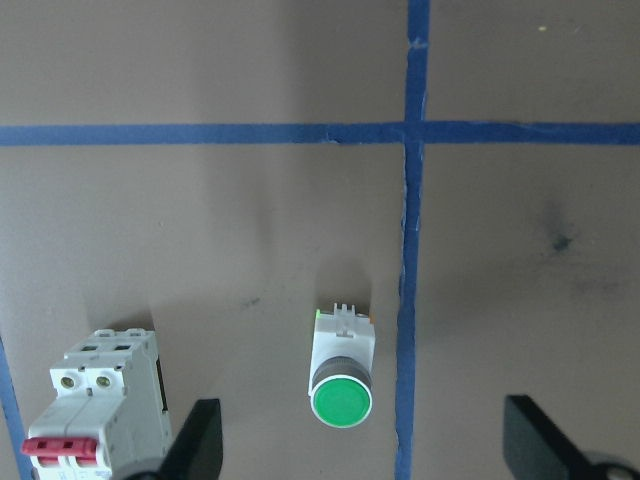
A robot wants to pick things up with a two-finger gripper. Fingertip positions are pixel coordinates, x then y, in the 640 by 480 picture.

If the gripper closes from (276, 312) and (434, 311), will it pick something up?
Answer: No

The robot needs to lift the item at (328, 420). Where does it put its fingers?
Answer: [[289, 355], [393, 362]]

